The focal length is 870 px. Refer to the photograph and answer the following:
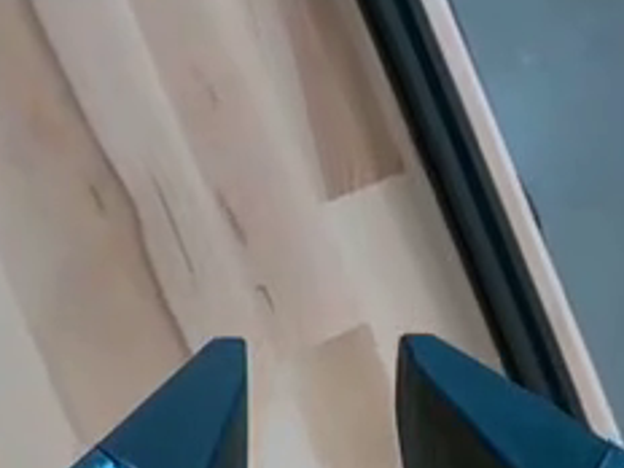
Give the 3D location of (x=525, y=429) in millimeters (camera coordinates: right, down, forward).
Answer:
(19, 17, 80)

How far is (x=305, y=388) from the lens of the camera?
0.38m

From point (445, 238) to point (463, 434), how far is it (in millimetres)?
324

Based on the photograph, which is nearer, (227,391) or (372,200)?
(227,391)

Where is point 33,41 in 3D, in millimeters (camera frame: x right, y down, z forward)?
(-114, -79, 353)

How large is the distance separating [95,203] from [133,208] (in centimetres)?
1.5

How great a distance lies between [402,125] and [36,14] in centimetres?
16.5

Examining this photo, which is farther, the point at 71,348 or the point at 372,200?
the point at 372,200

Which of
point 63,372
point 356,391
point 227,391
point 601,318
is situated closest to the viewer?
point 227,391

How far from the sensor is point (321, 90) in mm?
390

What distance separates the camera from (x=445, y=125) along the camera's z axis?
0.39 metres

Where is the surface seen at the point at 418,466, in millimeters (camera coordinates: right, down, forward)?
(11, 25, 97)

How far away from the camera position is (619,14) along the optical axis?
1525 mm

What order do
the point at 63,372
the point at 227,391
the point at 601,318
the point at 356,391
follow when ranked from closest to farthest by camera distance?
1. the point at 227,391
2. the point at 63,372
3. the point at 356,391
4. the point at 601,318

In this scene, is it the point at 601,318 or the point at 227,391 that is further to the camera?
the point at 601,318

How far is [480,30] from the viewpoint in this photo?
56.26 inches

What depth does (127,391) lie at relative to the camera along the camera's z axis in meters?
0.35

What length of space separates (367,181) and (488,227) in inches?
2.24

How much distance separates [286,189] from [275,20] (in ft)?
0.25

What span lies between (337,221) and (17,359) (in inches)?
5.76

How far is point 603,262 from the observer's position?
1471mm

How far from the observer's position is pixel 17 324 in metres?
0.34

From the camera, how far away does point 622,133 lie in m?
1.50
